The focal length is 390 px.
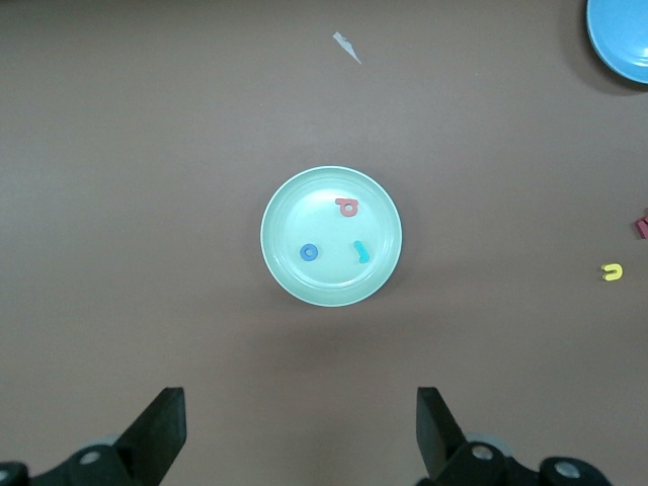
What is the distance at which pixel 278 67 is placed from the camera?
1.792ft

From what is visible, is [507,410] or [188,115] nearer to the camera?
[188,115]

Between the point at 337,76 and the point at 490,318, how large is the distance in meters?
0.414

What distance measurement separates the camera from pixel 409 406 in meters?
0.601

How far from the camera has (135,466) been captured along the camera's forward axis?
0.372 ft

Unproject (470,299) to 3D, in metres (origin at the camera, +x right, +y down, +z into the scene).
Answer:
(0.211, 0.076, 0.578)

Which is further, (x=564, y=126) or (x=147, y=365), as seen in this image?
(x=147, y=365)

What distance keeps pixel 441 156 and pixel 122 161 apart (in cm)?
46.3

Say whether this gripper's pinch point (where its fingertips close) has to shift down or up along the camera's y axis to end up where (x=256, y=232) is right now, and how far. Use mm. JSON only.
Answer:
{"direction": "up", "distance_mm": 84}

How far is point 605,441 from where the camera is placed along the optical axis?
59.6 centimetres

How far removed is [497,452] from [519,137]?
538 mm

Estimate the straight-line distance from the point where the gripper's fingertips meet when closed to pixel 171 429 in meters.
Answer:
0.052

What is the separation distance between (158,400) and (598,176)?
62.4 centimetres

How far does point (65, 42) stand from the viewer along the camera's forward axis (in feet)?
1.813

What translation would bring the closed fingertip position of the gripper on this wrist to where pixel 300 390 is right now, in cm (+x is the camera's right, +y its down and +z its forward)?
(-3.1, 15.8, 44.0)

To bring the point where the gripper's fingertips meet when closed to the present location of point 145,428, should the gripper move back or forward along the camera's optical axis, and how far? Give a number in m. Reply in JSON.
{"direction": "back", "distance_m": 0.045}

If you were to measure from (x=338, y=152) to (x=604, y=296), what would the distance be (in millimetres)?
442

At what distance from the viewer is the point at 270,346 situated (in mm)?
597

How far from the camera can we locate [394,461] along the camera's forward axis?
2.009 ft

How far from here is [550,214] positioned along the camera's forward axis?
1.831 feet

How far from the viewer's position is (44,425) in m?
0.627

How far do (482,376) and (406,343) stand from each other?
126 millimetres

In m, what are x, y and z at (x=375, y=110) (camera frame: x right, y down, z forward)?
(0.067, -0.191, 0.549)

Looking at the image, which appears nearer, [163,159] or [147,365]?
[163,159]

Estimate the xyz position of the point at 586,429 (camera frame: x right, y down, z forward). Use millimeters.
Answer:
(397, 279, 595)
